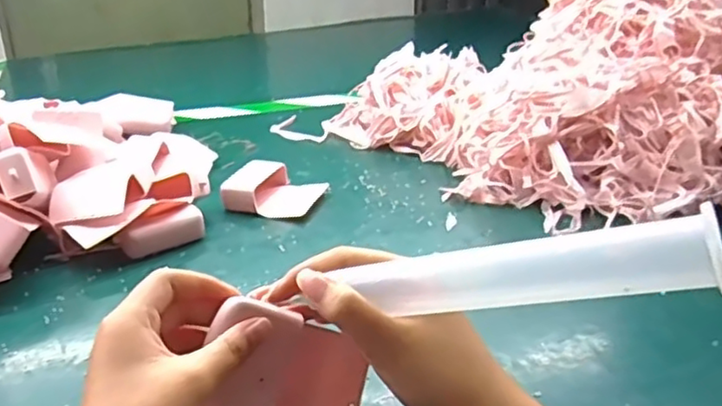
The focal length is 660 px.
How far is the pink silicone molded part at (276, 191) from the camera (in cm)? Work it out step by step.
Endpoints: (224, 181), (319, 199)
Actual size: about 9.5 cm
Size in pixels = sqrt((319 - 224)^2 + (199 - 181)^2) = 97 px
Distance from the camera = focal length * actual size / size in pixels = 660 * 9.5 / 97 = 64.6 cm
